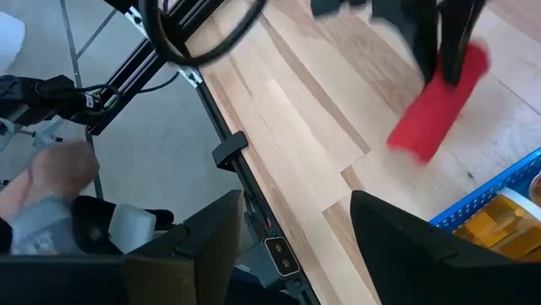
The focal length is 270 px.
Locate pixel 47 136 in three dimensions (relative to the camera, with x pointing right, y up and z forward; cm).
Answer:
(-204.3, 17.2, 249.1)

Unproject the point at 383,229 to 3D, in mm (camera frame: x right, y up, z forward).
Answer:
(33, -22, 80)

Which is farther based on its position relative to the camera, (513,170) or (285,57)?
(285,57)

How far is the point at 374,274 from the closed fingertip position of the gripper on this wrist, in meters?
0.037

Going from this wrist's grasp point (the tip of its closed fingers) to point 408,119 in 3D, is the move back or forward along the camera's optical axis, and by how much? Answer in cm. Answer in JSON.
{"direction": "forward", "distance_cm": 12.1}

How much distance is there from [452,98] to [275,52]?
10.24 inches

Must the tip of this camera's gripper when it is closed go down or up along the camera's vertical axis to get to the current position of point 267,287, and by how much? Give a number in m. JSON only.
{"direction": "down", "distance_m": 0.117}

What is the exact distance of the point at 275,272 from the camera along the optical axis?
280mm

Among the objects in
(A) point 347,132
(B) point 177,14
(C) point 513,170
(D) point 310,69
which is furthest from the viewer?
(B) point 177,14

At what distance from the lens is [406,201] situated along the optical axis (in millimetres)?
283

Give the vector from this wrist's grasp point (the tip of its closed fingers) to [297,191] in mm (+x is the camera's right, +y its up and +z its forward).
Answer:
(23, -27, 236)

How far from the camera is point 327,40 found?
373mm

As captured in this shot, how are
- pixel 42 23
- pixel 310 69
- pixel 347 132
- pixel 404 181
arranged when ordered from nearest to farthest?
pixel 404 181, pixel 347 132, pixel 310 69, pixel 42 23

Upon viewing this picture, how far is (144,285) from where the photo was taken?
0.135 ft

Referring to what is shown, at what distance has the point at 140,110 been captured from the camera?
6.913 ft

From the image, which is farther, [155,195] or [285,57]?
[155,195]

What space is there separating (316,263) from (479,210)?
168 millimetres

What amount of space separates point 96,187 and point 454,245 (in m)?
2.551

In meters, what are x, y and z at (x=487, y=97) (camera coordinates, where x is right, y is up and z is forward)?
(0.214, 0.058, 0.268)

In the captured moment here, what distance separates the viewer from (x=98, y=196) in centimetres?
212.3

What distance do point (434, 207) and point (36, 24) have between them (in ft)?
16.956

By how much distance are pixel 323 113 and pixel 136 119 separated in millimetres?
2080

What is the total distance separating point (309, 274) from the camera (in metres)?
0.313

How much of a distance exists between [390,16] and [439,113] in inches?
3.41

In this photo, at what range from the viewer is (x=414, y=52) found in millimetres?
218

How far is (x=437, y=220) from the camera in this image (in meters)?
0.217
